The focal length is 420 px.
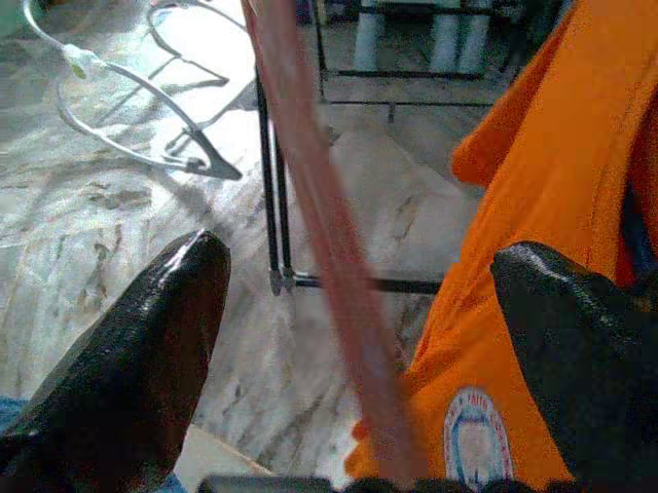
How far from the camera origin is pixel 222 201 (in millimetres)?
1040

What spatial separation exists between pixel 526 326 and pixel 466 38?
4.335 feet

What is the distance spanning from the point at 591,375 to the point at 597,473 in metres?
0.015

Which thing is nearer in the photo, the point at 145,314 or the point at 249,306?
the point at 145,314

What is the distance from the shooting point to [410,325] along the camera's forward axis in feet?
2.751

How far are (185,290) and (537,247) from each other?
75 mm

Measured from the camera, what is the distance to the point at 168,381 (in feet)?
0.219

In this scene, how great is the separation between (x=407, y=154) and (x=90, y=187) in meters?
0.837

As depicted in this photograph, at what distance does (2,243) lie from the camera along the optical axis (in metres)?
0.989

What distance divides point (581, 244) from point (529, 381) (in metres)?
0.138

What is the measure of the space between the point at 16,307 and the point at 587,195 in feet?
3.486

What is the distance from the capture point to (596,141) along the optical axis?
7.64 inches

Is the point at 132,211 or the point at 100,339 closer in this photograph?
the point at 100,339

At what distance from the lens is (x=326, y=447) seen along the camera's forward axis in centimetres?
71.0

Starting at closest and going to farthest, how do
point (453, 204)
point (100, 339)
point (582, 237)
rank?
point (100, 339) < point (582, 237) < point (453, 204)

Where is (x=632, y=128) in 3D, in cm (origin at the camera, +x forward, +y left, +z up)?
(17.8, -13.0, 4.9)

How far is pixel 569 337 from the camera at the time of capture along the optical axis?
7.3 cm

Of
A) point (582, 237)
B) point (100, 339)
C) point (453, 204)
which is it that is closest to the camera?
point (100, 339)

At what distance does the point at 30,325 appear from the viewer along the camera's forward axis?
33.97 inches

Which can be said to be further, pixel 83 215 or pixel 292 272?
pixel 83 215

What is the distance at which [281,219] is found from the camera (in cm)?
77.6

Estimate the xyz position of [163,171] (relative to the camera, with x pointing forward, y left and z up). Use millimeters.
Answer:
(1109, 442, 192)

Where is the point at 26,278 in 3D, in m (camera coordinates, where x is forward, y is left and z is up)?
(0.929, 0.679, -0.080)
